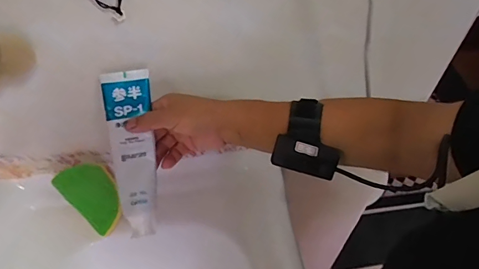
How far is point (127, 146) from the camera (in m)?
0.474
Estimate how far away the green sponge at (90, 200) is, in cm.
61.3
